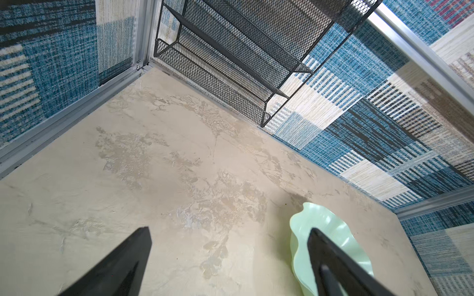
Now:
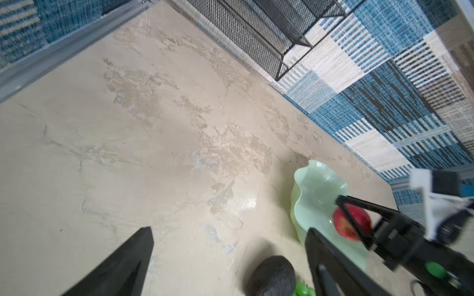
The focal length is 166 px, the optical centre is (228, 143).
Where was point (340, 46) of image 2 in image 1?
[316, 91]
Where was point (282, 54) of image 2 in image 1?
[265, 101]
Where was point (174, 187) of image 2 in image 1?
[163, 254]
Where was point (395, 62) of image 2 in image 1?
[368, 100]
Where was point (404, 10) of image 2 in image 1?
[364, 60]
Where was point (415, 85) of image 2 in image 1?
[392, 118]
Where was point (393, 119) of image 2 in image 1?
[380, 148]
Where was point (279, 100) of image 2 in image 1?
[268, 141]
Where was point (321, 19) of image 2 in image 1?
[294, 73]
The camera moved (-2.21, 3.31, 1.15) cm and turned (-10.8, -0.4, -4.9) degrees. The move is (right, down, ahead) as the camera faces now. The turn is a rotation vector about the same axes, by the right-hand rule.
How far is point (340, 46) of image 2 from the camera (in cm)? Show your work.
In image 1: (316, 91)
Lens distortion: small, but non-square pixels can throw off triangulation
Depth ≈ 46.7 cm
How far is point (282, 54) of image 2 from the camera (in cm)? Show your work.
In image 1: (265, 101)
Lens distortion: small, but non-square pixels can throw off triangulation
Depth ≈ 48.8 cm
